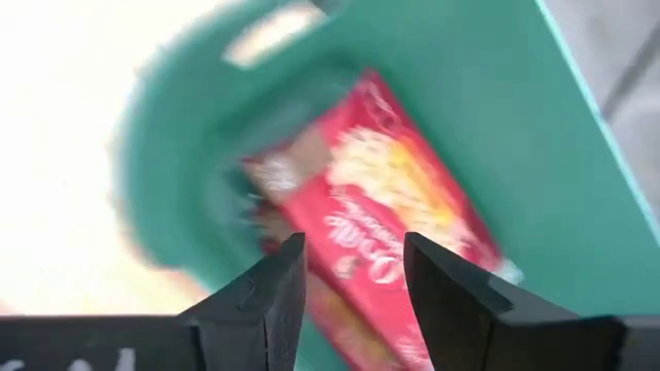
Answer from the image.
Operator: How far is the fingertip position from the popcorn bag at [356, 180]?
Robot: It measures 7.5 centimetres.
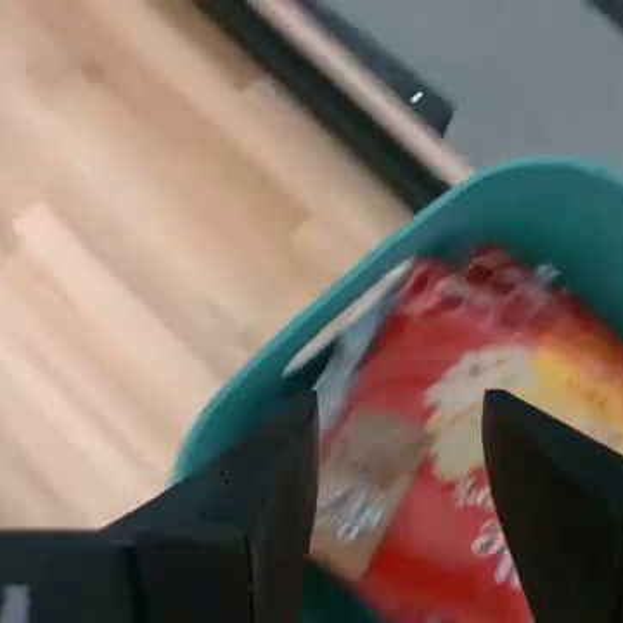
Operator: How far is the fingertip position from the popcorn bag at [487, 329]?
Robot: It measures 8.9 centimetres.
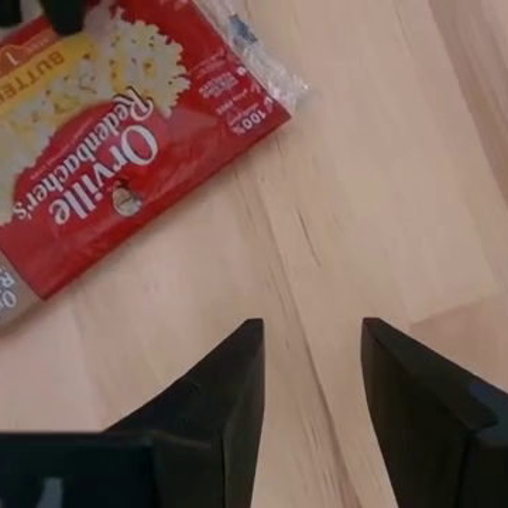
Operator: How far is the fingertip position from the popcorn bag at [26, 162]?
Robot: It measures 15.1 centimetres.
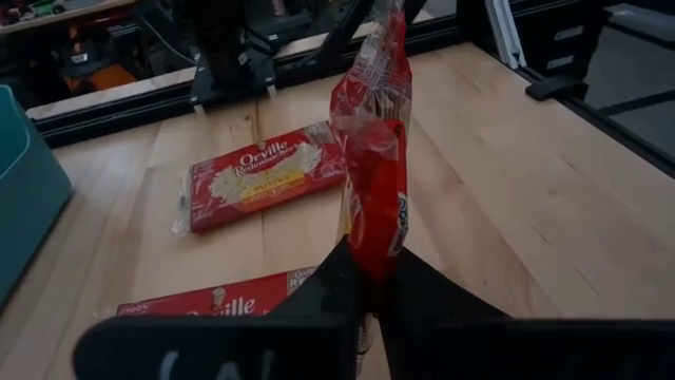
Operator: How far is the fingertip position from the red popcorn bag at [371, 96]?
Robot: It measures 4.9 centimetres.
